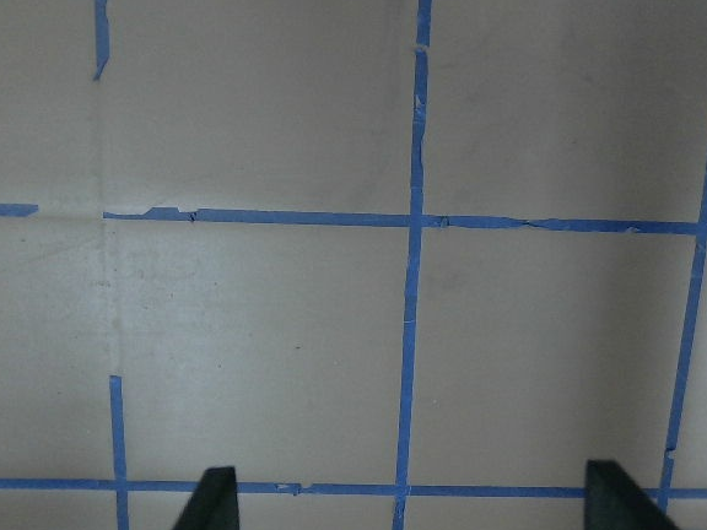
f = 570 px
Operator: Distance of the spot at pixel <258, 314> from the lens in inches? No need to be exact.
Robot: ~19in
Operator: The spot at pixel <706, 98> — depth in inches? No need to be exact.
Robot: ~18in
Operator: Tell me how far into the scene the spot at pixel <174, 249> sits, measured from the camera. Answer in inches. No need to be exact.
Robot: ~18in
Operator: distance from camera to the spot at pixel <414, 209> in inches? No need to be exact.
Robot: ~18in
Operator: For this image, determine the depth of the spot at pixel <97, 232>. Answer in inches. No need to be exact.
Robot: ~18in
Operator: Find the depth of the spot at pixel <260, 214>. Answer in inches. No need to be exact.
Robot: ~18in
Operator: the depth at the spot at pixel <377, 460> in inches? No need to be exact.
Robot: ~20in
